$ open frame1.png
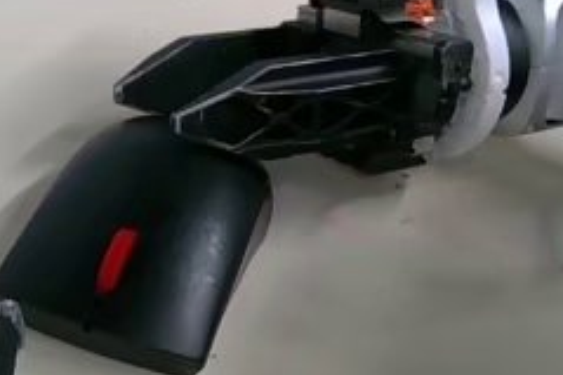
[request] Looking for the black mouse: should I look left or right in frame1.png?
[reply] left
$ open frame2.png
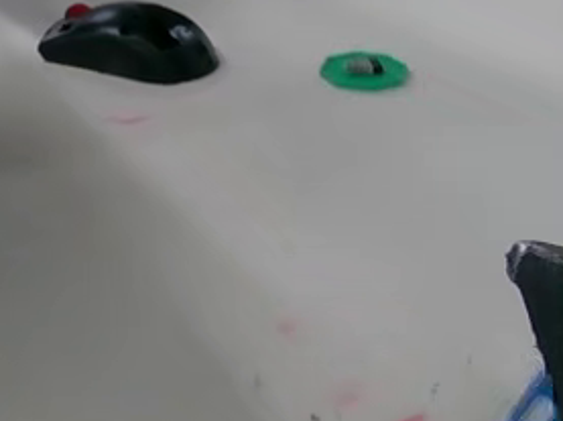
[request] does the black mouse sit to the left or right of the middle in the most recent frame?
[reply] left
